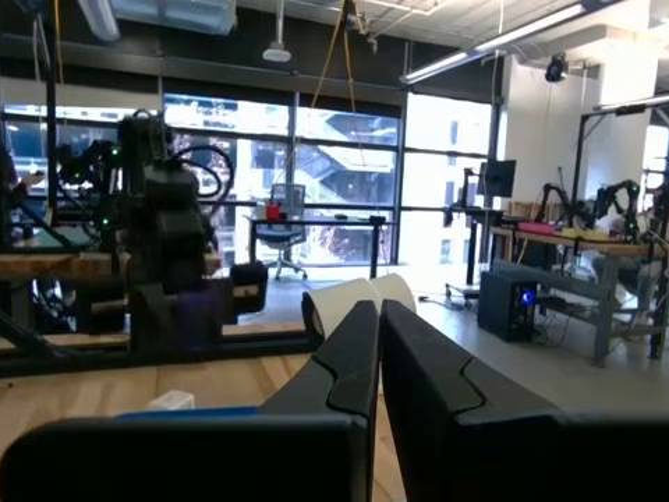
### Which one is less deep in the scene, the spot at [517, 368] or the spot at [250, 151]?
The spot at [517, 368]

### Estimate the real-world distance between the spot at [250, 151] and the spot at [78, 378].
410 cm

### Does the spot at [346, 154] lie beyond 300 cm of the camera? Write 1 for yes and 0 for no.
1

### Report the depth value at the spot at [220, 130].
446 cm

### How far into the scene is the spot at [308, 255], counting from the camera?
466 cm

